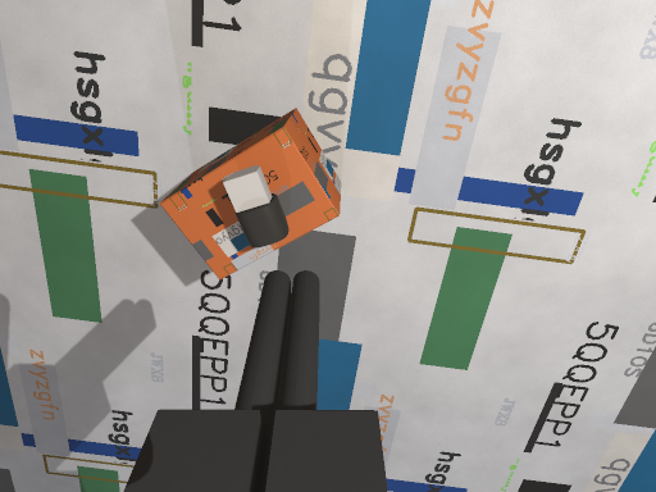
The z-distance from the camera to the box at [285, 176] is 22.9 centimetres.
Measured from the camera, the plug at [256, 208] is 21.7 centimetres away.
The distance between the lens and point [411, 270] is 31.6 centimetres.
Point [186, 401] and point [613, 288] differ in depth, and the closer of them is point [613, 288].
